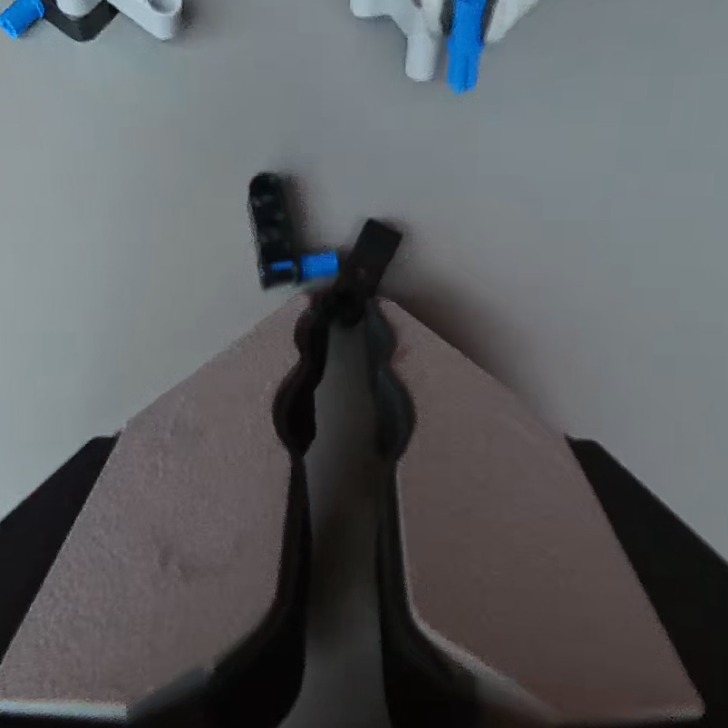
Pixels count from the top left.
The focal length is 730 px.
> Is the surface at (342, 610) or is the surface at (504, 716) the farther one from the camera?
surface at (342, 610)
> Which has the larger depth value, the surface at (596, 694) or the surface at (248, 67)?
surface at (248, 67)
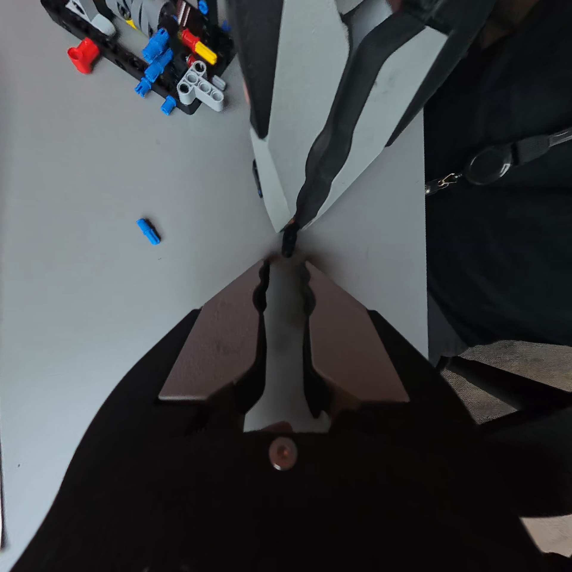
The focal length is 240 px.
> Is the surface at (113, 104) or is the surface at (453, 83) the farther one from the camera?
surface at (453, 83)
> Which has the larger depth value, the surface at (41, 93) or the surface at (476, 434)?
surface at (41, 93)
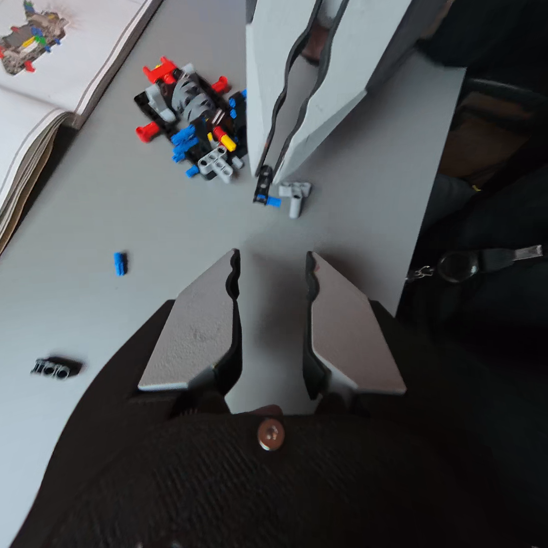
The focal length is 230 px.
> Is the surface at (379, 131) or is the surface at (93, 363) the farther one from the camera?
surface at (379, 131)
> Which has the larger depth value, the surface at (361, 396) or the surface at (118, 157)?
surface at (118, 157)
